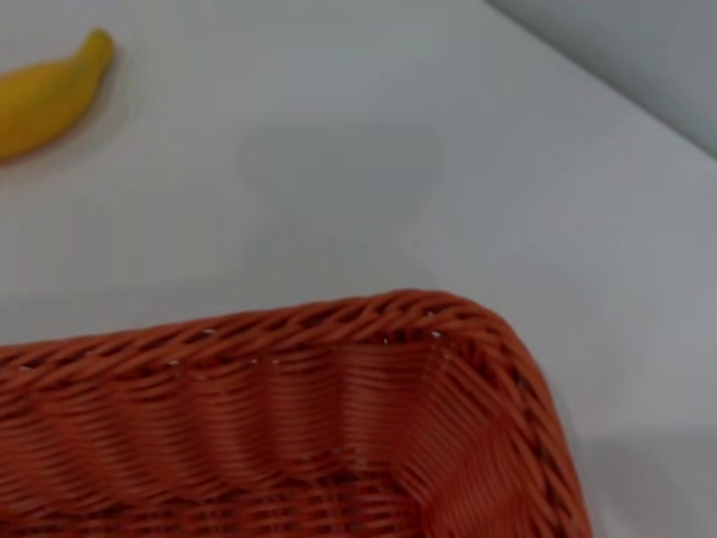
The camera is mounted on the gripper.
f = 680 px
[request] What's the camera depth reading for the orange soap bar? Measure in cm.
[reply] The camera can't see the orange soap bar from here.
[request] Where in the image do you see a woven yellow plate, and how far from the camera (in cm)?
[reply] I don't see the woven yellow plate anywhere in the frame.
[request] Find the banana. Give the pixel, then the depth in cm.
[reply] (49, 94), 37.6 cm
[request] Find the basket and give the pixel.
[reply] (337, 426)
